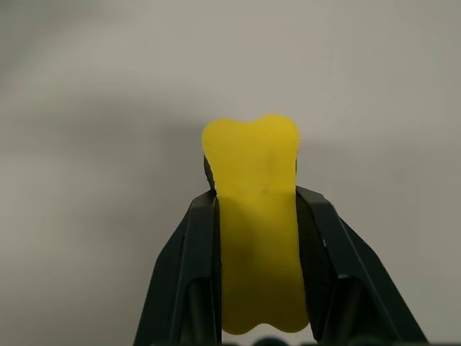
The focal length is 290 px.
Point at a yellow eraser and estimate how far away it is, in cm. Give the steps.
Position in the image: (258, 217)
Endpoints: (250, 122), (260, 323)
Span in the image = sqrt((260 - 250)^2 + (323 - 122)^2) = 201 px
Real span ≈ 6.1 cm
Distance = focal length * real span / span in the image = 290 * 6.1 / 201 = 8.8 cm
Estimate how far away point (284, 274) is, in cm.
8.1
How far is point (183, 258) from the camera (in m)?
0.064
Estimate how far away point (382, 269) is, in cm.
6.3
